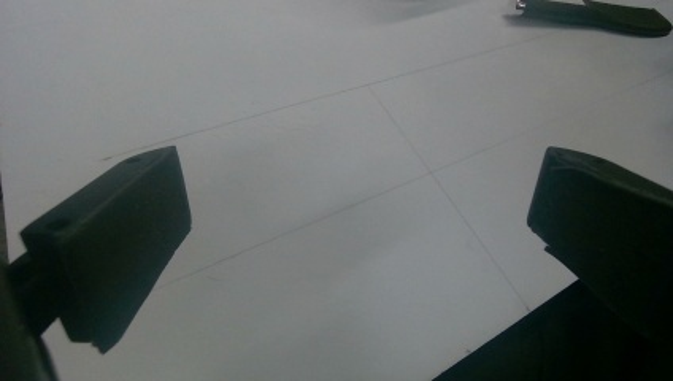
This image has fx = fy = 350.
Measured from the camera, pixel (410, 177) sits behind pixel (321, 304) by 5.3 cm.
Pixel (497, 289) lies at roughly 21.3 cm from the camera.
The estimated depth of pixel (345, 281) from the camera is 20.0 cm.
